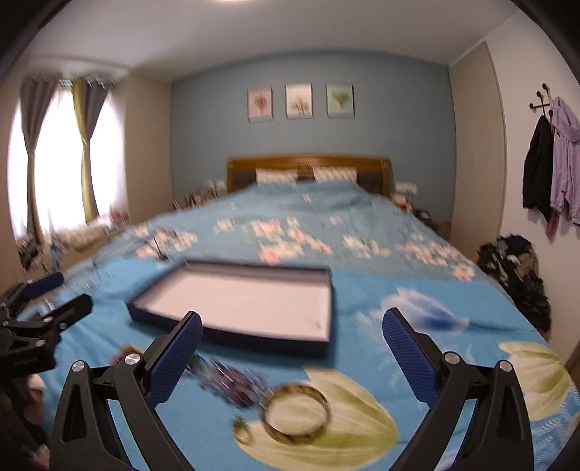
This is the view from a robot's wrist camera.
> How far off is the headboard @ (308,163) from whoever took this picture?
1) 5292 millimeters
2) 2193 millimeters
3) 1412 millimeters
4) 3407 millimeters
2
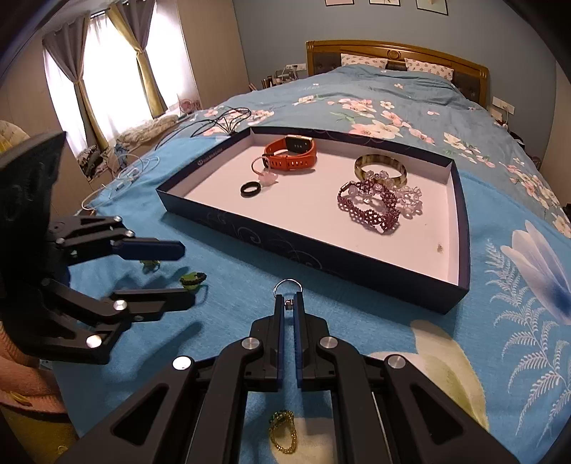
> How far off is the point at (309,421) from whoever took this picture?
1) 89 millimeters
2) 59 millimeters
1
